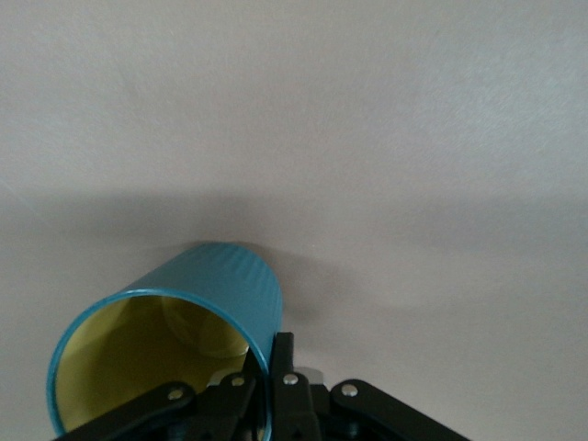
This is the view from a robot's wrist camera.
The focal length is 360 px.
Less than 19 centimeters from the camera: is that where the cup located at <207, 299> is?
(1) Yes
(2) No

1

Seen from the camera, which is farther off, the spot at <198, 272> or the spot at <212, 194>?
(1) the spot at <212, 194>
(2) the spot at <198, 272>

1

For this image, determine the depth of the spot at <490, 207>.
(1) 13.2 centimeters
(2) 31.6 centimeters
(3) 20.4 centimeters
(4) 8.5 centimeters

3

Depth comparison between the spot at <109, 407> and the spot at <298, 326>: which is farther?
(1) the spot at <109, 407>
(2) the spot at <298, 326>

2

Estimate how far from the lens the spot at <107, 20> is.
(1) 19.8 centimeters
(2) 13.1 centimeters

1

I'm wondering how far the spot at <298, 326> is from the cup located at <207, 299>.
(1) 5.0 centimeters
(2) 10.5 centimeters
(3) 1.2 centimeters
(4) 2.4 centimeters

2

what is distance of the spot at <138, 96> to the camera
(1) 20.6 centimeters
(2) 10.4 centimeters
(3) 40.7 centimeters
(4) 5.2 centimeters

1

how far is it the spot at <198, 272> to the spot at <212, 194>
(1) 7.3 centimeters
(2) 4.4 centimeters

1

